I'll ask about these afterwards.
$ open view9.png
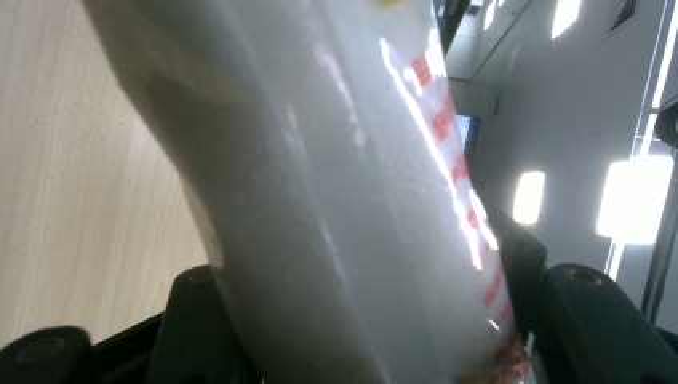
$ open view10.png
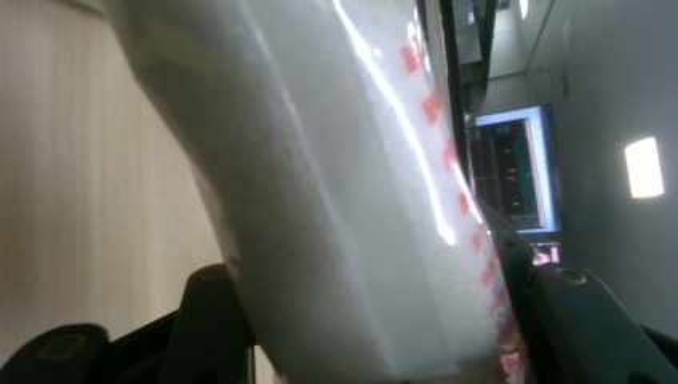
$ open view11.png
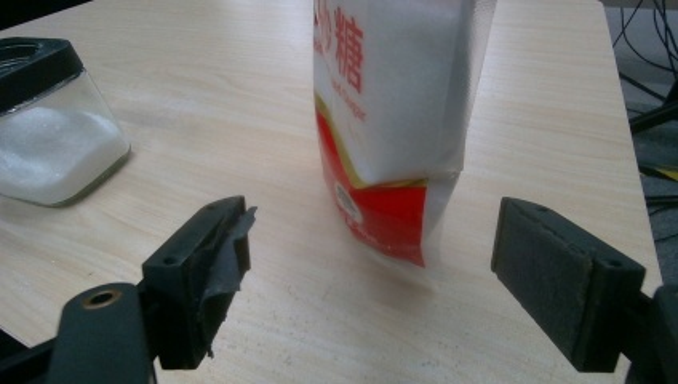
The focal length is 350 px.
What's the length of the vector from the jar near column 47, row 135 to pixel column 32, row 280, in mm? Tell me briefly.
Somewhere around 85 millimeters.

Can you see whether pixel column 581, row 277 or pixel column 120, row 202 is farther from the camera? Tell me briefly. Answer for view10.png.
Looks like pixel column 120, row 202.

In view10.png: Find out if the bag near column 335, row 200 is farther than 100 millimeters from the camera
no

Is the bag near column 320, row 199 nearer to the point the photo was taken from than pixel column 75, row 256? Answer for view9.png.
yes

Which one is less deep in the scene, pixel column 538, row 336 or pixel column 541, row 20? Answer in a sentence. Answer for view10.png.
Pretty sure it's pixel column 538, row 336.

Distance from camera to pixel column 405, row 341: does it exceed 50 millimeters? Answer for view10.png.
yes

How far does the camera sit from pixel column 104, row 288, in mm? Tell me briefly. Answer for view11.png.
Somewhere near 64 millimeters.

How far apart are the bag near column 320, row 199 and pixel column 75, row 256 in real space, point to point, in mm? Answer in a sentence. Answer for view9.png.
I'd say 213 millimeters.

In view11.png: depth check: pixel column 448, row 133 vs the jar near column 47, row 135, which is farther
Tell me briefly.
Farther: the jar near column 47, row 135

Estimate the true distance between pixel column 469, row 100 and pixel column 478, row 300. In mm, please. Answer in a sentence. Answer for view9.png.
They're about 3340 millimeters apart.

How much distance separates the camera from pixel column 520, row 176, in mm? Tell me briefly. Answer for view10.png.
Roughly 2780 millimeters.

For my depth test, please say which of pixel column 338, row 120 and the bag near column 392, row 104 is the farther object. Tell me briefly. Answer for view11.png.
Pixel column 338, row 120.

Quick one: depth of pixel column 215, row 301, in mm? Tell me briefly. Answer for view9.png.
Depth: 69 millimeters.

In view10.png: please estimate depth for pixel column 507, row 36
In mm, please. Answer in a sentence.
The depth is 2961 millimeters.

